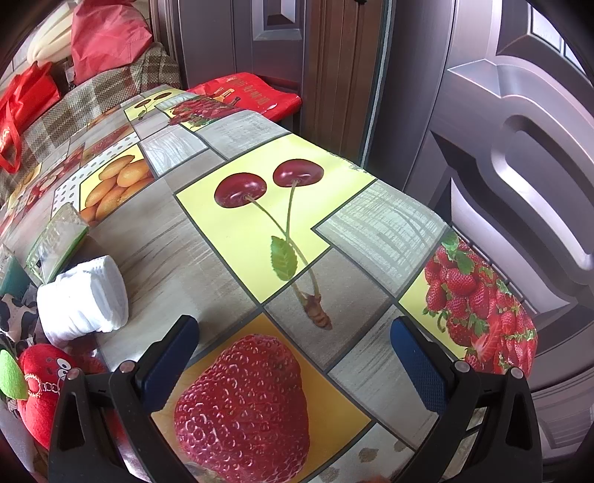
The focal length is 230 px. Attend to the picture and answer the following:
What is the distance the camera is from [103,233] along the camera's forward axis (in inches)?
5.65

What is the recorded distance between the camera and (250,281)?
0.396 feet

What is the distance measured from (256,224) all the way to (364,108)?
23.5cm

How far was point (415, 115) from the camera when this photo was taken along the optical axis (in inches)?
11.45

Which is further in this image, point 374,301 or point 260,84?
point 260,84

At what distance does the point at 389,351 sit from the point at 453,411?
5.7 centimetres

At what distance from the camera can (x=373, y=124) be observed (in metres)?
0.27

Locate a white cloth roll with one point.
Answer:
(84,297)

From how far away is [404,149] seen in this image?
0.35 m

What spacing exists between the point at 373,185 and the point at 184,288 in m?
0.14

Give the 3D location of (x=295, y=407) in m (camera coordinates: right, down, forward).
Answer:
(0.001, 0.070, 0.087)

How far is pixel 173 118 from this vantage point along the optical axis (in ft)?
0.82

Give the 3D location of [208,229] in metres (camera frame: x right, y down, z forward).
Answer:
(-0.056, -0.015, 0.141)

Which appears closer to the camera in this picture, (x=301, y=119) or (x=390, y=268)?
(x=390, y=268)

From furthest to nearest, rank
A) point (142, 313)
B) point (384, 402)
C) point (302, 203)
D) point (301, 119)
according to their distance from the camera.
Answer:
point (301, 119), point (302, 203), point (142, 313), point (384, 402)

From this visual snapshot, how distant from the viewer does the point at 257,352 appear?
100 mm

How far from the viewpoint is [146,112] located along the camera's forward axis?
0.29m

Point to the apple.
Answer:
[37, 390]

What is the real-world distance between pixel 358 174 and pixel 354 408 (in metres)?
0.15
